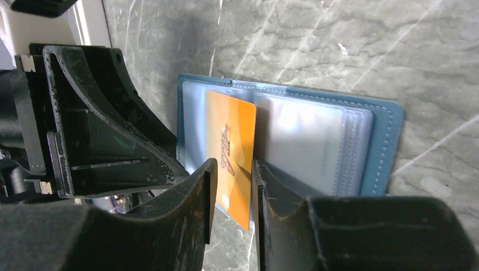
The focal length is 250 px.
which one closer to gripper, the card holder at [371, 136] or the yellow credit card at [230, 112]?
The yellow credit card.
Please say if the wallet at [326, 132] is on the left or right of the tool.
Right.
